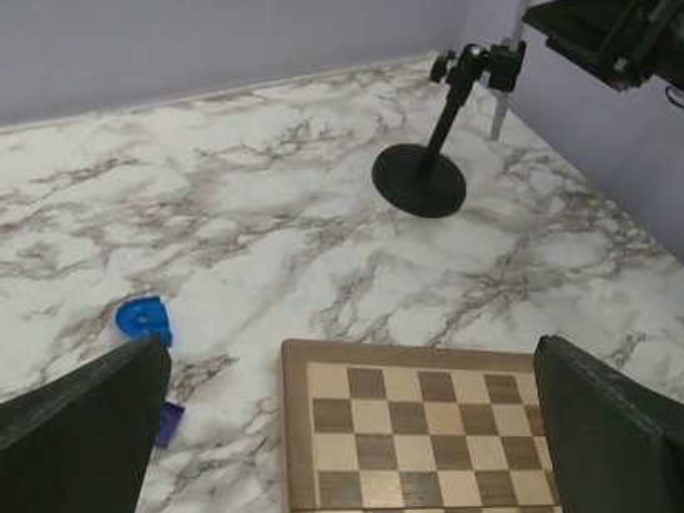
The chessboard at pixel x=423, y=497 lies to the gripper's right.
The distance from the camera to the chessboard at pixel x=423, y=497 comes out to 47.8 cm.
